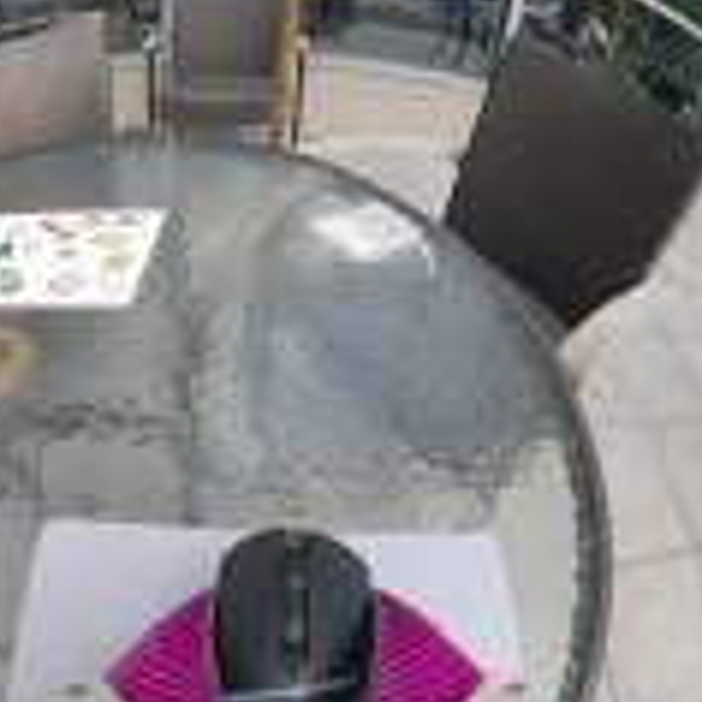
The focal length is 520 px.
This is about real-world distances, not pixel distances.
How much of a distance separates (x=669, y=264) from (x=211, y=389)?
2945 millimetres

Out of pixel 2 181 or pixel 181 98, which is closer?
pixel 2 181

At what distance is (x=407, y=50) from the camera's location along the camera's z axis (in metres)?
2.557

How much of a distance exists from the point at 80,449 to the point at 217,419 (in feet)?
0.296

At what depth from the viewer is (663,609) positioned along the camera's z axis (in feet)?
3.459

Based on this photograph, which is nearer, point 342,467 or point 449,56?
point 342,467

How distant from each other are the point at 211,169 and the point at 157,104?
5.206 ft

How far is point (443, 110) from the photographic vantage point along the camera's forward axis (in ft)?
8.673

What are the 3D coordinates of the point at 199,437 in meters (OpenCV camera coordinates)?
(-0.093, 0.053, 0.310)

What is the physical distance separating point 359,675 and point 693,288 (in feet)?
9.839

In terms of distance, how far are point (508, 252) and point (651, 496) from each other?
0.873 meters

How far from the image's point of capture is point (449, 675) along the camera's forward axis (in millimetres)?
99

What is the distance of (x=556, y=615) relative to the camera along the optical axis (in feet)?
0.853

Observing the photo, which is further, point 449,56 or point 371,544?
point 449,56

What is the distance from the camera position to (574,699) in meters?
0.221

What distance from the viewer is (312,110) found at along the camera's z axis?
2.532m

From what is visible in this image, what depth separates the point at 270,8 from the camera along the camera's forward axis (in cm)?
195.9

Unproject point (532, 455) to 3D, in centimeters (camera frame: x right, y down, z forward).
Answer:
(12.9, 7.0, 34.5)

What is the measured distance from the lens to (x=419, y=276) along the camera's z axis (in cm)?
47.6

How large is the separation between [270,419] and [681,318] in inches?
95.60

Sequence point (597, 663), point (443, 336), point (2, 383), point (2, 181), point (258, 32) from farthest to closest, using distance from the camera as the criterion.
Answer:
point (258, 32) > point (2, 181) > point (443, 336) > point (2, 383) > point (597, 663)

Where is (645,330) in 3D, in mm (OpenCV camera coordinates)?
(1256, -114, 1950)

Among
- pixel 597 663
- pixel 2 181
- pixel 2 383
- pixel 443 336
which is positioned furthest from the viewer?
pixel 2 181
